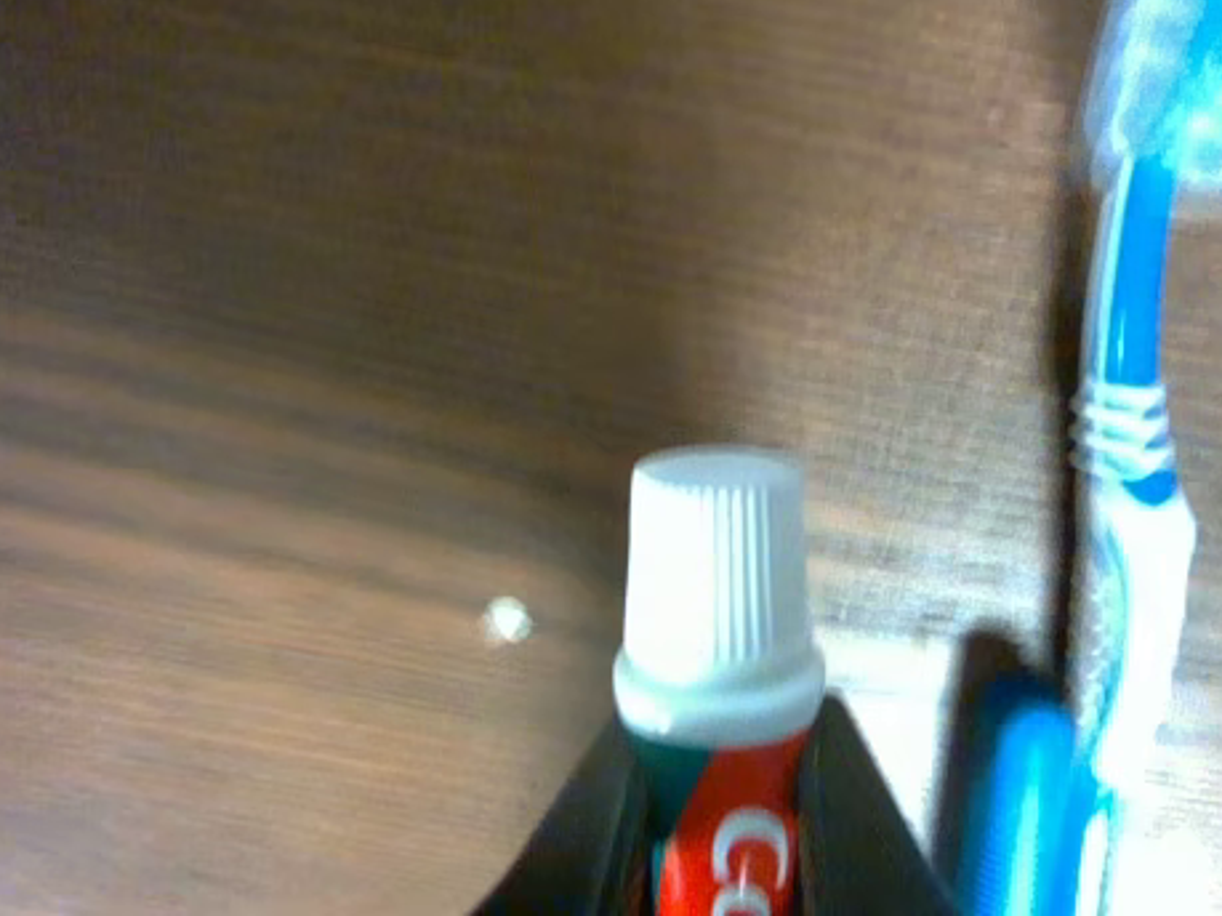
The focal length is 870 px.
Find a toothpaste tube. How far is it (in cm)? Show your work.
Pixel: (717, 664)
Edges: (616, 680), (823, 680)
Apparent size = 823 - 616 = 207 px
Actual size ≈ 2.0 cm
Distance = focal length · actual size / apparent size = 870 · 2.0 / 207 = 8.4 cm
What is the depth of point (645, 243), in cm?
10.3
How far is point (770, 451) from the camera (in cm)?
10.9
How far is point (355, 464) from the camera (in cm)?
11.2
